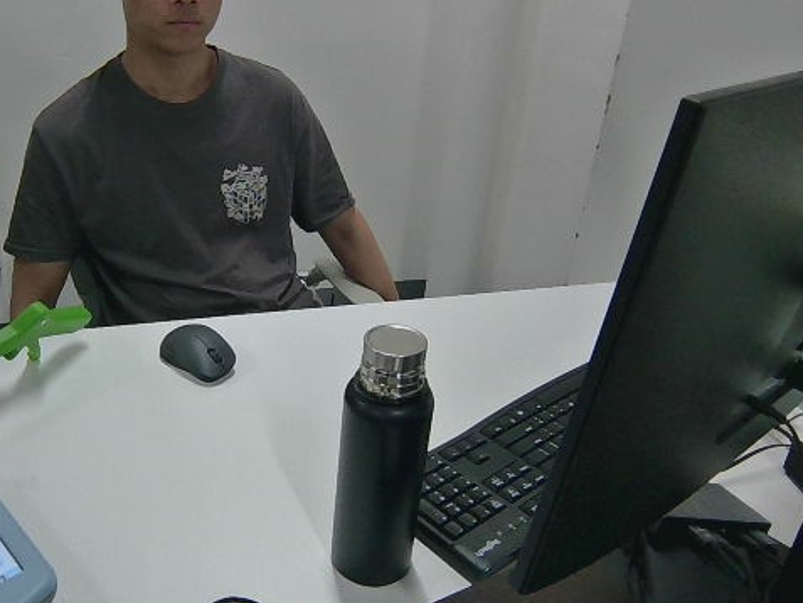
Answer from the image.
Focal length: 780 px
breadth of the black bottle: 2.6 inches
